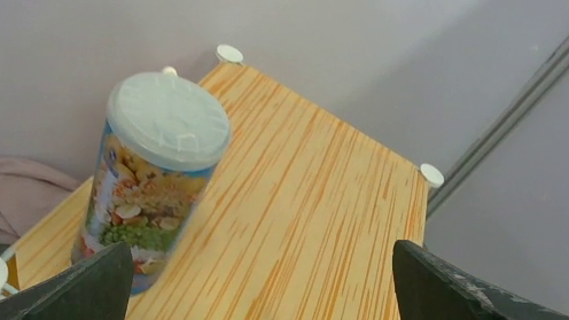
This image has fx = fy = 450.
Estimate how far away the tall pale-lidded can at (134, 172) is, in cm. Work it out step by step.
Physical size: about 5.9 cm
Edges: (98, 153), (196, 205)
Size in the image = sqrt((196 - 98)^2 + (205 - 153)^2) = 111 px
Distance = focal length * physical size / size in the image = 450 * 5.9 / 111 = 23.9 cm
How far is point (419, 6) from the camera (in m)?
0.64
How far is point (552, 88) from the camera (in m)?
0.82
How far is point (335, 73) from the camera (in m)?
0.69
